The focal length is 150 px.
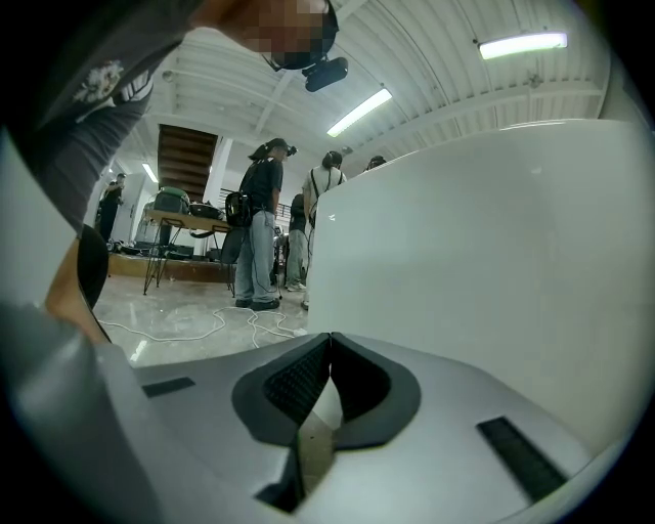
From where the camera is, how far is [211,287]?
70.58 inches

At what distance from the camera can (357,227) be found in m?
0.276

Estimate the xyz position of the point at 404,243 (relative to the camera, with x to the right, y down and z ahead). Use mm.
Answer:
(108, -21, 206)

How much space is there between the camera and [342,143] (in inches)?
114.34

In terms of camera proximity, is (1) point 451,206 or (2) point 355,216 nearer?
(1) point 451,206

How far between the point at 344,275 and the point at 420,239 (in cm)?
15.0

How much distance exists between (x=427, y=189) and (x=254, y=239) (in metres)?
1.217

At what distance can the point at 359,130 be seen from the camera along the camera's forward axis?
8.117 ft

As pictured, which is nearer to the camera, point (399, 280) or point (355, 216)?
point (399, 280)

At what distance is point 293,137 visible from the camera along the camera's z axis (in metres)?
2.776

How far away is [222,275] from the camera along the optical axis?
2.228 metres

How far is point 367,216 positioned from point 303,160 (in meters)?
4.079

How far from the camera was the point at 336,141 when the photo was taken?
2863mm

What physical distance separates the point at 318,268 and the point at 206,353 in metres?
0.621

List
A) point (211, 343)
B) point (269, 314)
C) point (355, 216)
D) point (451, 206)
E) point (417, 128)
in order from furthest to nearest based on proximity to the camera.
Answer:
point (417, 128) → point (269, 314) → point (211, 343) → point (355, 216) → point (451, 206)

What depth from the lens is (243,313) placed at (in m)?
1.038

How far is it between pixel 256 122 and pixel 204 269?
2907 millimetres

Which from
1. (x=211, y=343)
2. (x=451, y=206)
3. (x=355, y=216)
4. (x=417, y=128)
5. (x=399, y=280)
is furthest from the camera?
(x=417, y=128)

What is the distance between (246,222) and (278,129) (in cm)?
272.3

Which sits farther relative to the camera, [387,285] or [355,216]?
[355,216]

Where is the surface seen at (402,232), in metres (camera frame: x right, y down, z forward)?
(0.107, -0.036, 0.209)

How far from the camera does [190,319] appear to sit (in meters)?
0.742

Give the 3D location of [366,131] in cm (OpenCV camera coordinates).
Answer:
(75.0, -246.4, 247.3)
